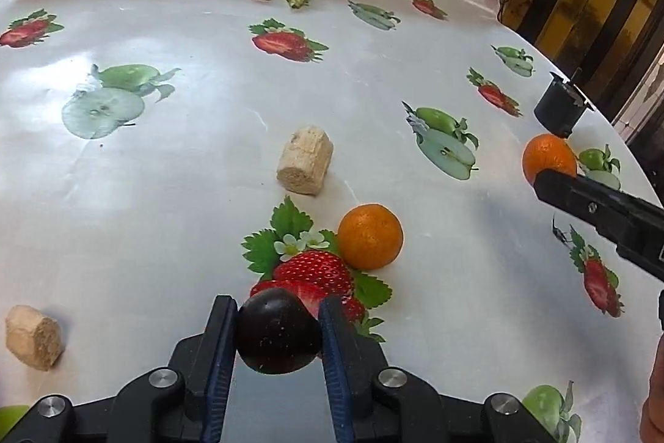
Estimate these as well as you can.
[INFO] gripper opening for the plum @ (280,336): 2.5 centimeters
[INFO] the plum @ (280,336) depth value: 10.8 centimeters
